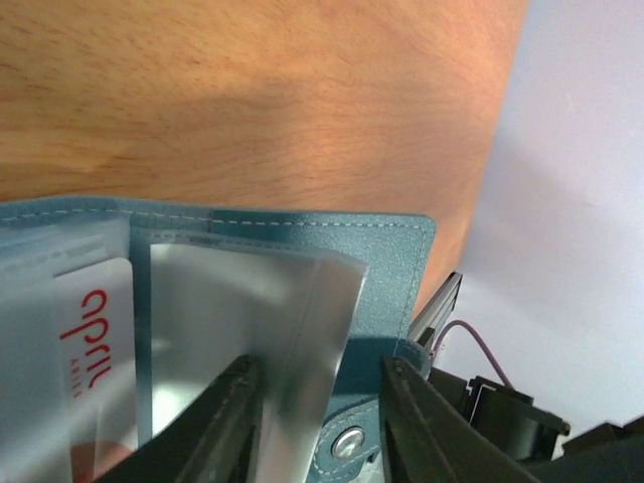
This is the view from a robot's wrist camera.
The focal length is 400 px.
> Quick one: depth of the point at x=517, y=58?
58.4 cm or so.
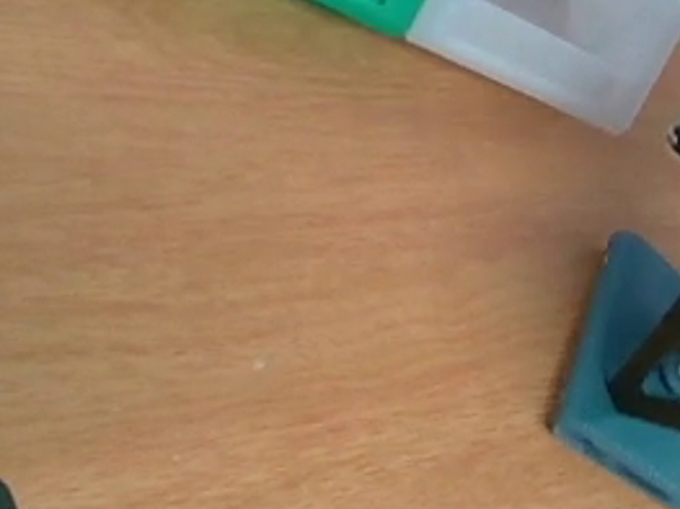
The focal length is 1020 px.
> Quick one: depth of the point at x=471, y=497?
38.0 cm or so.
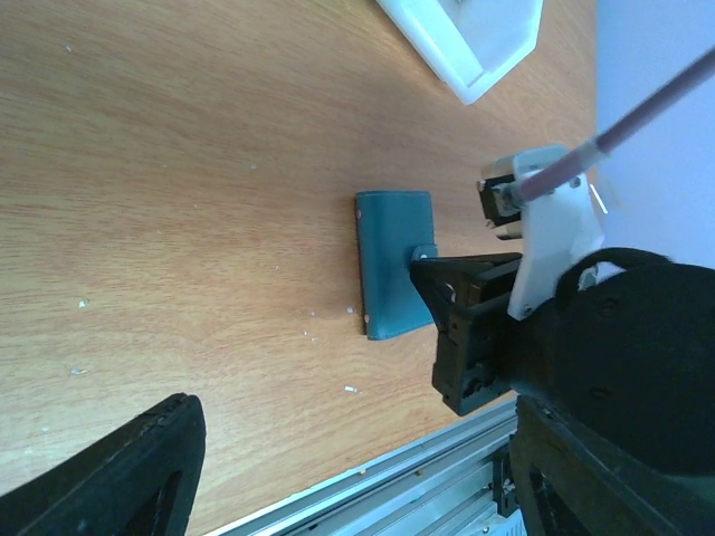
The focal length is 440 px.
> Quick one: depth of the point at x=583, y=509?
7.2 cm or so.
